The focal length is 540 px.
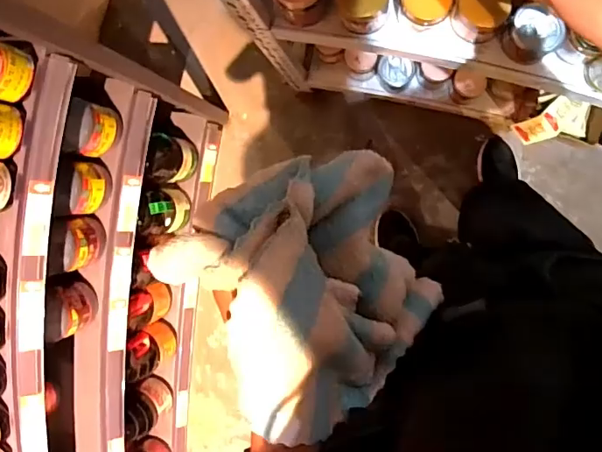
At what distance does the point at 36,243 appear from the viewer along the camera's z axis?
0.649 m

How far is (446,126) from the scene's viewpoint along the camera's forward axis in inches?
50.43

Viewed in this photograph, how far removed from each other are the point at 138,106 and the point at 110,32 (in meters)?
0.652

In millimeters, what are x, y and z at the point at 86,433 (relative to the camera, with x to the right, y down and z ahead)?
(-442, 392, 958)

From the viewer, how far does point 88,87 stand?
0.874 metres

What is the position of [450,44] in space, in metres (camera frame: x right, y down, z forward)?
(0.225, -0.291, 0.794)

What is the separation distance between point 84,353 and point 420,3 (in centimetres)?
83.6

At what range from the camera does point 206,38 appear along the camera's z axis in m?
1.421

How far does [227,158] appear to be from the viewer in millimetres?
1392

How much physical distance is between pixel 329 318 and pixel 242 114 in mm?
1123

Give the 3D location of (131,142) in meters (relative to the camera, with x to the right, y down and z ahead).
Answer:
(-0.300, -0.147, 0.906)

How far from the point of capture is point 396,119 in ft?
4.261

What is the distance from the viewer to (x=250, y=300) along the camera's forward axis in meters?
0.330

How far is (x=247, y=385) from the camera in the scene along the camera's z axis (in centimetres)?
33.7

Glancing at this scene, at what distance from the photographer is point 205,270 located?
13.74 inches
